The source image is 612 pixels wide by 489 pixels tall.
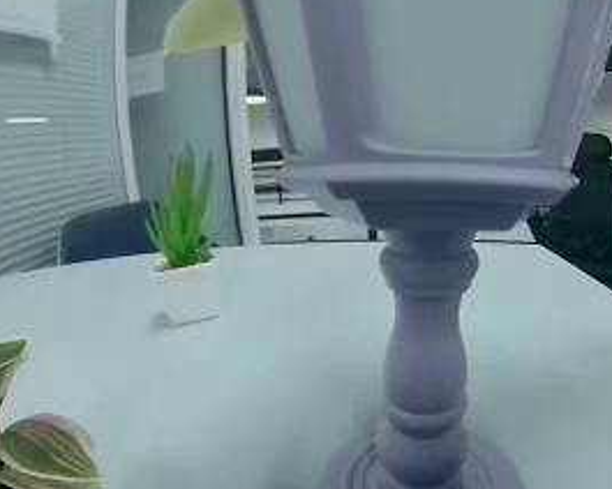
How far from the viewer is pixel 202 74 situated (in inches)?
76.59

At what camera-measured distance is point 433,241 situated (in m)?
0.05

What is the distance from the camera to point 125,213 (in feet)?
2.96

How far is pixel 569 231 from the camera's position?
67.21 inches

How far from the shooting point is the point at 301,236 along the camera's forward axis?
2.64m

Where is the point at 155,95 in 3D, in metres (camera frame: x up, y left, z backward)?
(0.797, 0.807, -1.916)

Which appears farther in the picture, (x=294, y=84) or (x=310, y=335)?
(x=310, y=335)

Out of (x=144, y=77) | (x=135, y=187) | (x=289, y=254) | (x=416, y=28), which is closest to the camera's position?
(x=416, y=28)

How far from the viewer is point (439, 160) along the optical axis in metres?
0.04

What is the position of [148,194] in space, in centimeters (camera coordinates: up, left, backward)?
(28.3, 83.9, -196.2)

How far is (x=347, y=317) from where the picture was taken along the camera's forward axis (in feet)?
0.86

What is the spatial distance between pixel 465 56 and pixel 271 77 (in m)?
0.03

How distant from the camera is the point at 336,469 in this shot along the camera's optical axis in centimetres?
9.5

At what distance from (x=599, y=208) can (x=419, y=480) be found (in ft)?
7.64

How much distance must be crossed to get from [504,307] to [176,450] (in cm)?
25.2

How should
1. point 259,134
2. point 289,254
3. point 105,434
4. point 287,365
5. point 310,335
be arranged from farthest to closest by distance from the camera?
1. point 259,134
2. point 289,254
3. point 310,335
4. point 287,365
5. point 105,434

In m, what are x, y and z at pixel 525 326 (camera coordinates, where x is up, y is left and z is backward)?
(-0.055, -0.159, -0.215)

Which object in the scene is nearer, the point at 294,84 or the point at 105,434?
the point at 294,84

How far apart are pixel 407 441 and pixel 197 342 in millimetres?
203

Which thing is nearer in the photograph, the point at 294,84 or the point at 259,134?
the point at 294,84

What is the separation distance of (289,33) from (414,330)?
0.05 metres

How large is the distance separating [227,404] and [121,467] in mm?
60

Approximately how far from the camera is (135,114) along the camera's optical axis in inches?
75.33
